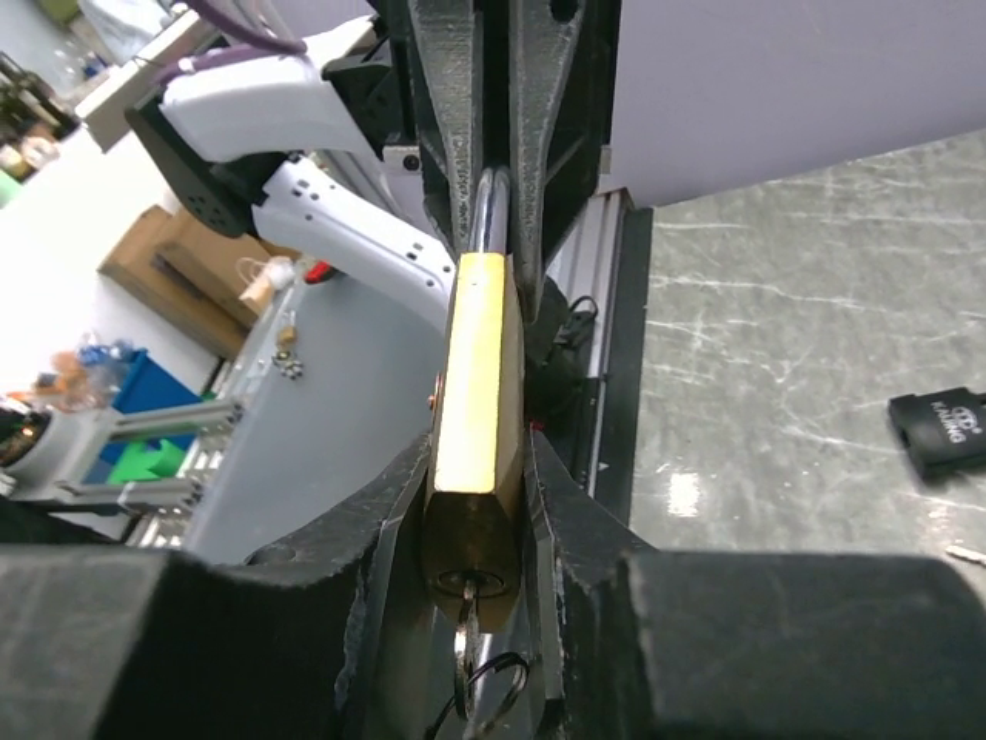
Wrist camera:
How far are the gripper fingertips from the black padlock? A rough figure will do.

Close to 38 cm.

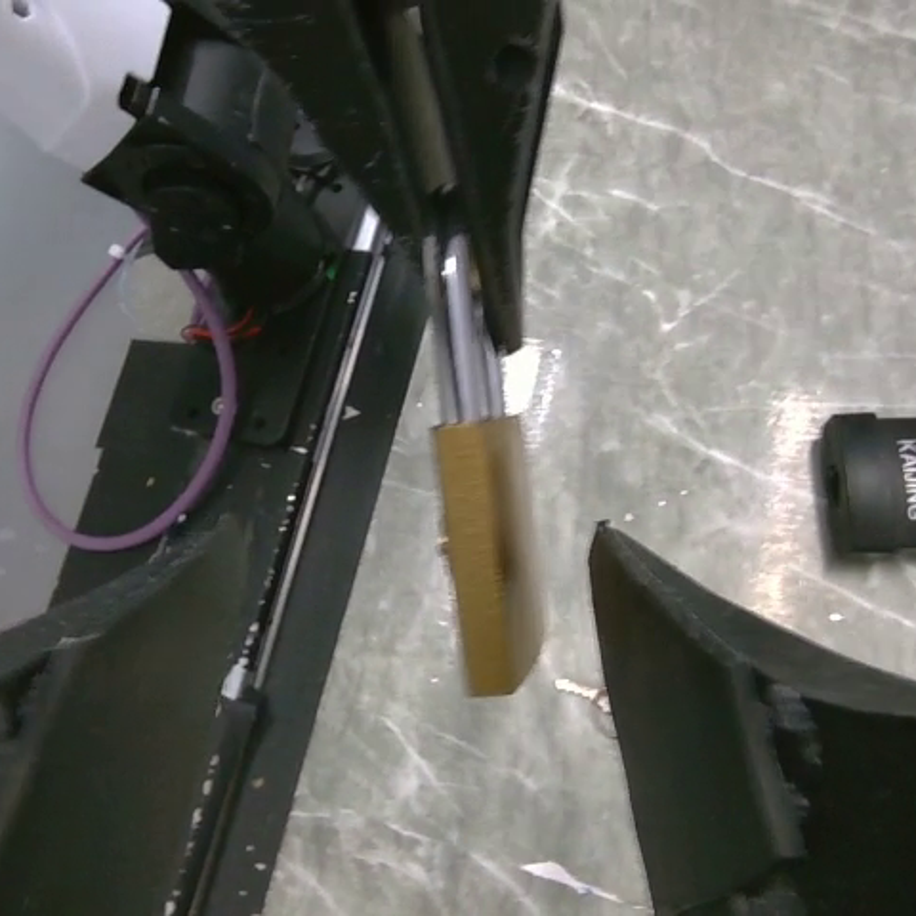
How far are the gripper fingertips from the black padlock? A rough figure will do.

Close to 22 cm.

